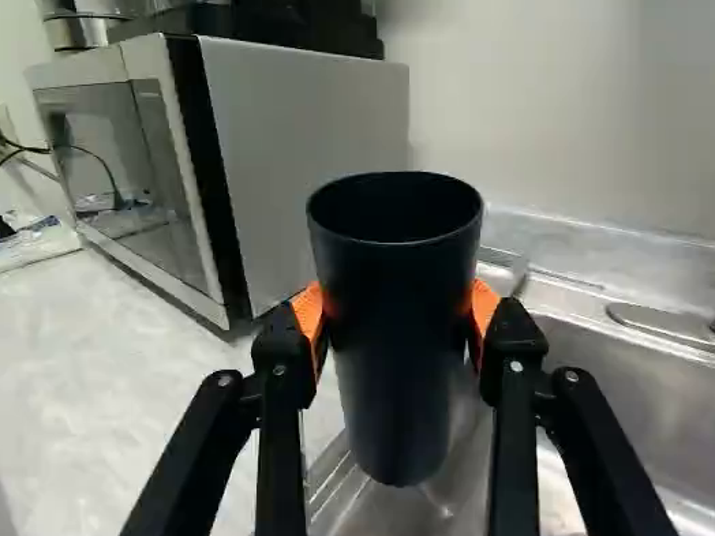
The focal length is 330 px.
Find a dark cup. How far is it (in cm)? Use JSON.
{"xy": [389, 330], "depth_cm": 12.9}
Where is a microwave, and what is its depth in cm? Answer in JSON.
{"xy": [193, 143], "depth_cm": 28.9}
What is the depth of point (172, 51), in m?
0.261
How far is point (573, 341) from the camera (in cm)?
43.2
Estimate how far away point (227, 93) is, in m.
0.299
